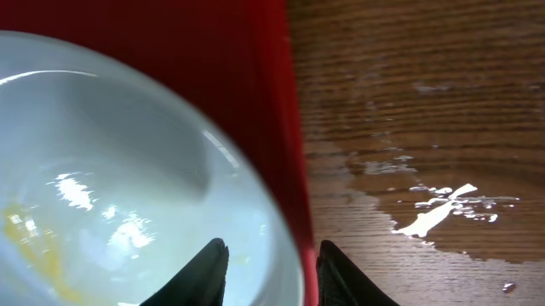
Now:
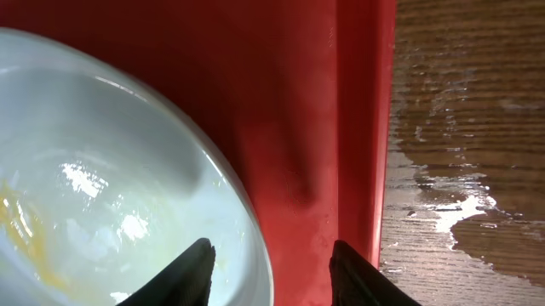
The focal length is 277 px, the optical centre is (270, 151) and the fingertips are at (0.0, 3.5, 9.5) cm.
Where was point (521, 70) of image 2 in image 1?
[427, 53]
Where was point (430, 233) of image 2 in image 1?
[371, 217]
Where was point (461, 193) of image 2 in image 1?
[393, 176]
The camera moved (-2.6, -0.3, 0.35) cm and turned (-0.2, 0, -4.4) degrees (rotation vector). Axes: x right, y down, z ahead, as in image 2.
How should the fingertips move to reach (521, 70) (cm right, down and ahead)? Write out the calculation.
Same point in image 1: (427, 53)
Lens distortion: small
With the camera's turn undone = (427, 53) rotated by (0.2, 0, 4.4) degrees = (434, 64)
Shift in x = 434 - 521 = -87 px
Pixels from centre = 434 - 270 = 164 px
Depth = (focal length · move right - pixels from centre · move ahead) / shift = (277 · (-2.6) - 164 · 0.35) / (-87) = (-720.2 - 57.4) / (-87) = -777.6 / (-87) = 8.9 cm
Right of the camera = (x - centre x) · depth / focal length = (521 - 270) · 8.9 / 277 = 8.1 cm
Down from the camera = (y - centre y) · depth / focal length = (70 - 151) · 8.9 / 277 = -2.6 cm
Offset = (right, down, depth) - fingertips = (8.1, -2.6, 8.9) - (0.0, 3.5, 9.5) = (8.1, -6.1, -0.6) cm
Is that point where the fingertips would close? no
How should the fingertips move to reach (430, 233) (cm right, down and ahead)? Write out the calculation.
Same point in image 1: (371, 217)
Lens distortion: small
With the camera's turn undone = (371, 217) rotated by (0.2, 0, 4.4) degrees = (366, 224)
Shift in x = 366 - 430 = -64 px
Pixels from centre = 366 - 270 = 96 px
Depth = (focal length · move right - pixels from centre · move ahead) / shift = (277 · (-2.6) - 96 · 0.35) / (-64) = (-720.2 - 33.6) / (-64) = -753.8 / (-64) = 11.8 cm
Right of the camera = (x - centre x) · depth / focal length = (430 - 270) · 11.8 / 277 = 6.8 cm
Down from the camera = (y - centre y) · depth / focal length = (233 - 151) · 11.8 / 277 = 3.5 cm
Offset = (right, down, depth) - fingertips = (6.8, 3.5, 11.8) - (0.0, 3.5, 9.5) = (6.8, 0.0, 2.3) cm
Is that point where the fingertips would close? no
